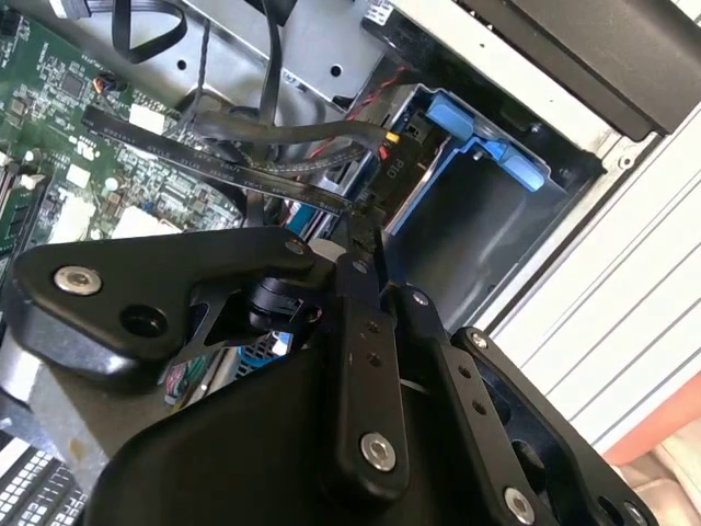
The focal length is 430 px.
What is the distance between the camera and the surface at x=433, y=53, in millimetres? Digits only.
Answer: 149
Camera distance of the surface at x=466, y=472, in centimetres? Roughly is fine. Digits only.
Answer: 7
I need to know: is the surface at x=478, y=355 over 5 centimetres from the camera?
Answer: yes
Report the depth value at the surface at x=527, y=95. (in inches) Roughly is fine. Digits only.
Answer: 5
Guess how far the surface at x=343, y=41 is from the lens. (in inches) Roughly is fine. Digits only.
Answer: 7
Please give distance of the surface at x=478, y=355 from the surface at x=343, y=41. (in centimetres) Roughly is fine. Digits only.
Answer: 15
